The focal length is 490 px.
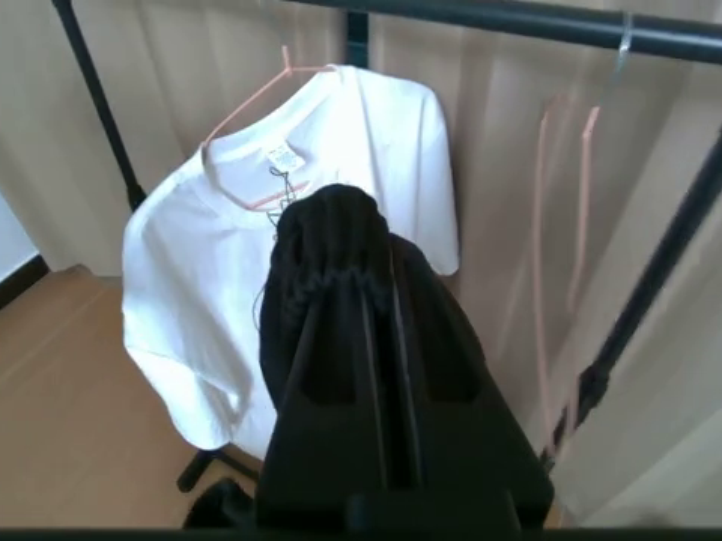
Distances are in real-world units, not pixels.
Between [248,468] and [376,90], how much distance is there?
1.103 metres

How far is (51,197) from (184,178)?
1.276 meters

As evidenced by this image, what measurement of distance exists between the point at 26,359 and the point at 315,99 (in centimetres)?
152.8

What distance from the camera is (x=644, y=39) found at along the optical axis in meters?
0.301

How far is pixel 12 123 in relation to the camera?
4.187ft

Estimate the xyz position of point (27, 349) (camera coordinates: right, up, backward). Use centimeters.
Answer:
(-110.9, -26.4, -155.6)

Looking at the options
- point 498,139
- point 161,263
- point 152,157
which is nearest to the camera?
point 161,263

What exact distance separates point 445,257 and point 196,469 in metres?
0.971

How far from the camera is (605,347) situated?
491mm

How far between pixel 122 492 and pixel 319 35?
4.012ft

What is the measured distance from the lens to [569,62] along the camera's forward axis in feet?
1.793

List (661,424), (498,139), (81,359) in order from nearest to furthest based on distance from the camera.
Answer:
1. (498,139)
2. (661,424)
3. (81,359)

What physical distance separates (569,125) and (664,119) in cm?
10.0

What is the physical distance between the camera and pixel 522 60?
1.798 ft

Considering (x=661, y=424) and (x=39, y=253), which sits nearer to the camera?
(x=661, y=424)

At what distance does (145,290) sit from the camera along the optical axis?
49.0 cm

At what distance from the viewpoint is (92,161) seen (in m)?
1.231

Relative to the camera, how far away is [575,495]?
1111mm

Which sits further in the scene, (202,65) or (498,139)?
(202,65)

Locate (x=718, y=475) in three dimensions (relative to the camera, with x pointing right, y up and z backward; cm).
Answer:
(62.3, -35.9, -87.2)

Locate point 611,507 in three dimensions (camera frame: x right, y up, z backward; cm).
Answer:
(52.4, -49.7, -103.7)

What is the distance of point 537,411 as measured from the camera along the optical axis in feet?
3.114
